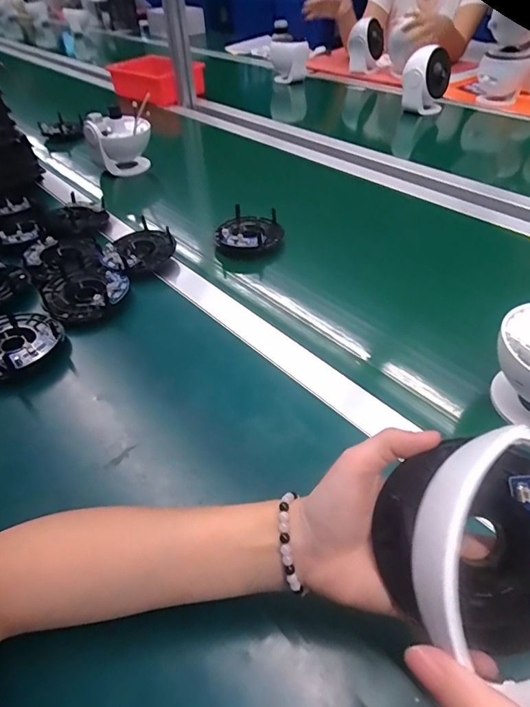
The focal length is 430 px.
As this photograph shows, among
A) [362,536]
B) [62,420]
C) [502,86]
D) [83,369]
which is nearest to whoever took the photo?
[362,536]

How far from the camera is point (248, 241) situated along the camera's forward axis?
60.2 cm

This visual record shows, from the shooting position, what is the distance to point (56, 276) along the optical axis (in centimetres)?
56.0

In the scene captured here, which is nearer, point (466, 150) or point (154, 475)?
point (154, 475)

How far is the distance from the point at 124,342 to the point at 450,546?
0.41 metres

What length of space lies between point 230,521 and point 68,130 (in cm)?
105.1

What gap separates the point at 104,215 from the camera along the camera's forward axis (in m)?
0.69

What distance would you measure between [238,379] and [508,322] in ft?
0.84

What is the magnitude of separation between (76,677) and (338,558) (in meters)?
0.17

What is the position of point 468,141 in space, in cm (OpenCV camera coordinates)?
(53.2, -55.6, 113.6)

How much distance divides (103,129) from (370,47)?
0.86m

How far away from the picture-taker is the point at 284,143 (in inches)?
46.67

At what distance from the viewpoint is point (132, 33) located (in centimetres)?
203.6

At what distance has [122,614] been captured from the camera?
26.8cm

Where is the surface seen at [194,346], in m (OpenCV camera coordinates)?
(-0.076, -0.008, 0.471)

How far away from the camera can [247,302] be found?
21.80 inches

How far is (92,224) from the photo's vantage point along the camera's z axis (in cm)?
67.1

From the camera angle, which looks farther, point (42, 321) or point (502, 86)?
point (502, 86)

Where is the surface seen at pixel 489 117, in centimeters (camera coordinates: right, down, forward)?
(56.7, -59.6, 109.4)

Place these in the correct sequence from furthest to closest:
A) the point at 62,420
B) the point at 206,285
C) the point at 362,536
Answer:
1. the point at 206,285
2. the point at 62,420
3. the point at 362,536

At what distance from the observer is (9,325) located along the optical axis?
478mm

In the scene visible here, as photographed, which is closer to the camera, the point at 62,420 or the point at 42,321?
the point at 62,420

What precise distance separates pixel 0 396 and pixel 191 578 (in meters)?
0.31
